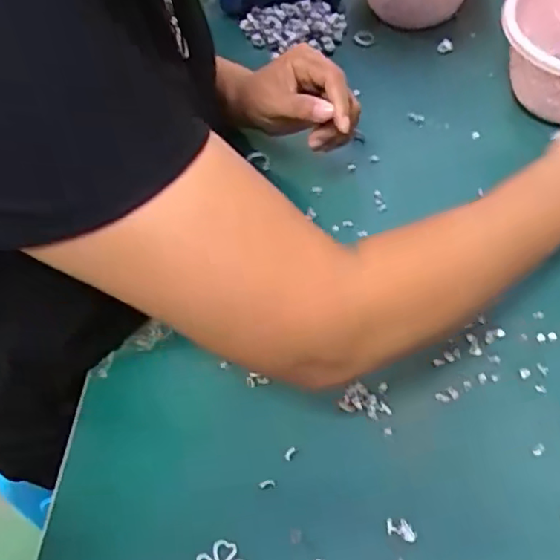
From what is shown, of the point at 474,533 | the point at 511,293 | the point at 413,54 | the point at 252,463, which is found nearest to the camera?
the point at 474,533

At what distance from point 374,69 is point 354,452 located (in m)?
0.436

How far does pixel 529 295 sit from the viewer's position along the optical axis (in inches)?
18.66

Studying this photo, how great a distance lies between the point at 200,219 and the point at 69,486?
25.0 centimetres

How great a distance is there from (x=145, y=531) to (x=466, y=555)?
0.219 meters

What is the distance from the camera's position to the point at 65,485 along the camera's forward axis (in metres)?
0.421

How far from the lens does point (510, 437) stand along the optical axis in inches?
16.15

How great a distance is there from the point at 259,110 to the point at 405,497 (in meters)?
0.344

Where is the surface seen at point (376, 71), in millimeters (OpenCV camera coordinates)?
(107, -221, 672)

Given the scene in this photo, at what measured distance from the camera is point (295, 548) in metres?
0.382

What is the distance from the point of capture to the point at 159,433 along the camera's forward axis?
1.458 ft

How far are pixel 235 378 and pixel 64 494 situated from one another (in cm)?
14.8

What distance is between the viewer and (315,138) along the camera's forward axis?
0.527 metres

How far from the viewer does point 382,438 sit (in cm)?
42.7

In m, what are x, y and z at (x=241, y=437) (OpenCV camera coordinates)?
(-0.029, 0.119, 0.438)

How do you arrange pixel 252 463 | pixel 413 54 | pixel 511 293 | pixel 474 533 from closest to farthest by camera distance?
pixel 474 533 → pixel 252 463 → pixel 511 293 → pixel 413 54

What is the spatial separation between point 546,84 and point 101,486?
1.637ft

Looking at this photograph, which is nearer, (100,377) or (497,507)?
(497,507)

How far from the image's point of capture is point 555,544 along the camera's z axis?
0.361 metres

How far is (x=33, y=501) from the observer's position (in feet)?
2.491

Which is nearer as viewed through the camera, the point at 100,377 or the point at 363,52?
the point at 100,377

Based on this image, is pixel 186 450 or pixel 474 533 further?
pixel 186 450

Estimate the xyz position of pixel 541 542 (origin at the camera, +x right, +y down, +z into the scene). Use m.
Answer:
(0.173, 0.174, 0.362)
